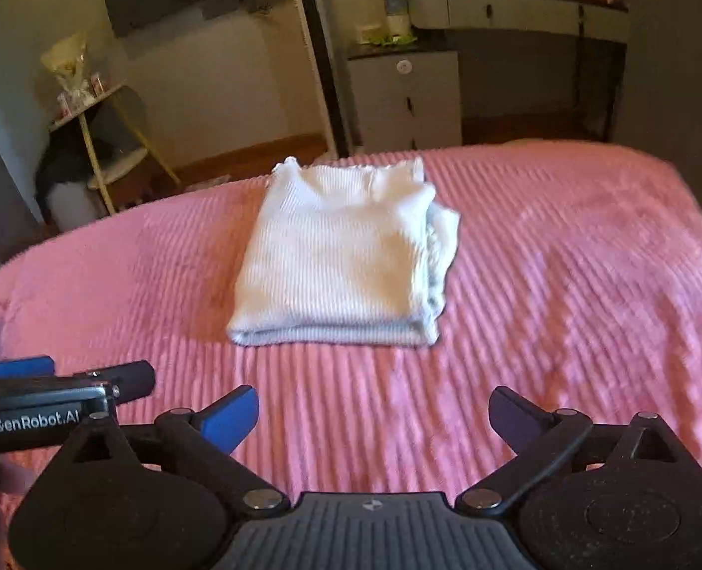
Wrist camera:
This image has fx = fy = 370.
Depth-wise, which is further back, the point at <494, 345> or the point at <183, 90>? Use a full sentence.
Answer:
Ranking the point at <494, 345> and the point at <183, 90> by depth, the farther comes out as the point at <183, 90>.
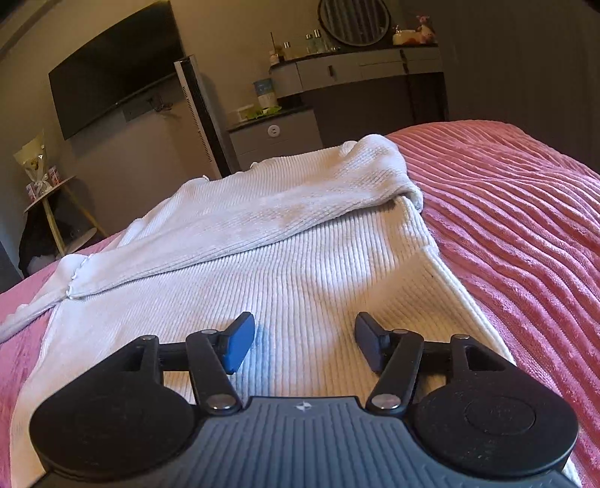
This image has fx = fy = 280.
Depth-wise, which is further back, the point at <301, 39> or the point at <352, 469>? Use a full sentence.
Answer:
Ranking the point at <301, 39> and the point at <352, 469> by depth, the farther comes out as the point at <301, 39>.
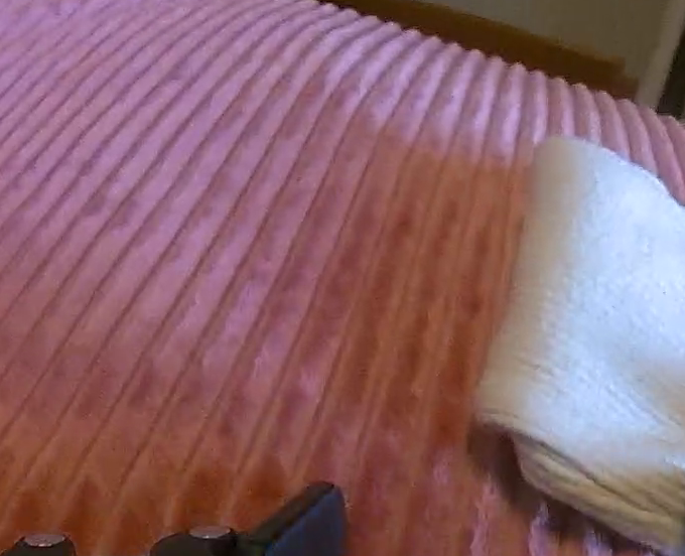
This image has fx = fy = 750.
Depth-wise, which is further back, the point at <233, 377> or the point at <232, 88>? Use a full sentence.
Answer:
Ranking the point at <233, 377> and the point at <232, 88> by depth, the farther comes out as the point at <232, 88>.
